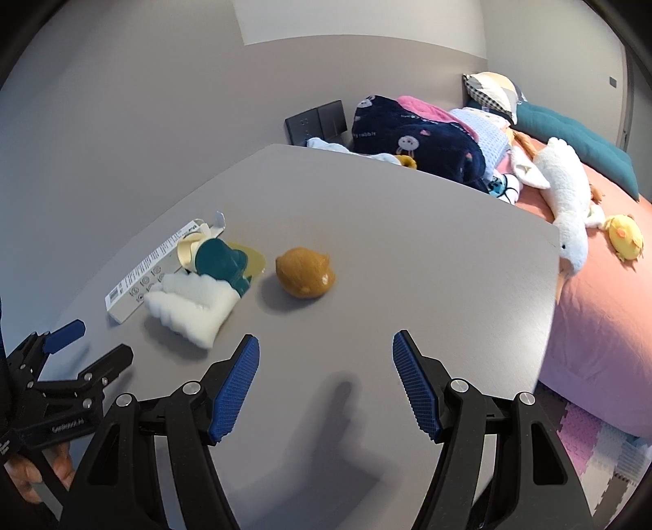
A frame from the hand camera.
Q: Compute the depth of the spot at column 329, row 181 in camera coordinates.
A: Approx. 29.5 centimetres
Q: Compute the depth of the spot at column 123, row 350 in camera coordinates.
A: Approx. 13.4 centimetres
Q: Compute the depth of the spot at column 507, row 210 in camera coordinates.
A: Approx. 21.4 centimetres
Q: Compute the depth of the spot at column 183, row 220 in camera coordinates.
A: Approx. 30.8 centimetres
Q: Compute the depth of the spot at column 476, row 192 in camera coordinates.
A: Approx. 23.9 centimetres
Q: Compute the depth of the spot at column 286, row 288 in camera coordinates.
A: Approx. 17.6 centimetres
